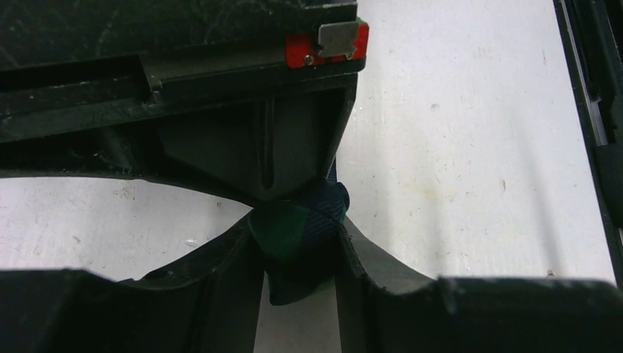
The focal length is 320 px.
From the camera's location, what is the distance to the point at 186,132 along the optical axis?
0.288ft

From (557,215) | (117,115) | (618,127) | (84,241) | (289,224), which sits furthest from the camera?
(618,127)

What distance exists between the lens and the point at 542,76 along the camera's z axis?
0.649 feet

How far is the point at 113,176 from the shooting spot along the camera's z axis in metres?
0.080

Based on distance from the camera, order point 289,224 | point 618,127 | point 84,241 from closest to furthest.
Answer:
1. point 289,224
2. point 84,241
3. point 618,127

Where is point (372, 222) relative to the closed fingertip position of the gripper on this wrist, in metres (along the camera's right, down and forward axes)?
(0.037, 0.004, 0.010)

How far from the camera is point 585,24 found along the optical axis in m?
0.215

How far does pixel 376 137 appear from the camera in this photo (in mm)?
173

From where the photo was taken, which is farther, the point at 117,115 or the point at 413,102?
the point at 413,102

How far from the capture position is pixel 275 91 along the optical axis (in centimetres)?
7.3

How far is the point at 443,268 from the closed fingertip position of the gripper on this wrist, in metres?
0.076

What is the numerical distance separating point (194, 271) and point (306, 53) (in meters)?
0.057

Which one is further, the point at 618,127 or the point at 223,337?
the point at 618,127

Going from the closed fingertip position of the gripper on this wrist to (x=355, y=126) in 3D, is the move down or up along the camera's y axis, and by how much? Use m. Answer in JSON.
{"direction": "up", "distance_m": 0.047}

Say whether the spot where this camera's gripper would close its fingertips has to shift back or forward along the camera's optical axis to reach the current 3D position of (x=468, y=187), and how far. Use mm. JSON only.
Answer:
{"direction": "forward", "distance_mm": 21}

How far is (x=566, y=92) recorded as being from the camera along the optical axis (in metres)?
0.196

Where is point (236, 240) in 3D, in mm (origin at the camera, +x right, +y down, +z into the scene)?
(-23, 19, 101)

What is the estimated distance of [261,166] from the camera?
10.7cm

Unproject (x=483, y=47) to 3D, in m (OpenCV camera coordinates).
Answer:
(0.110, -0.084, 0.199)

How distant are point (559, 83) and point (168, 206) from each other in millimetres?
241

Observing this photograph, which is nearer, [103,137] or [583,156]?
[103,137]

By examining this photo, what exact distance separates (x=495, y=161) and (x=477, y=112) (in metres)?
0.030

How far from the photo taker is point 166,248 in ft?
0.475

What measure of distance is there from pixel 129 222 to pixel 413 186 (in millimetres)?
140

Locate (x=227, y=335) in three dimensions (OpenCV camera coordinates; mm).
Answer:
(-21, 39, 79)

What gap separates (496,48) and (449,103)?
5.6 cm
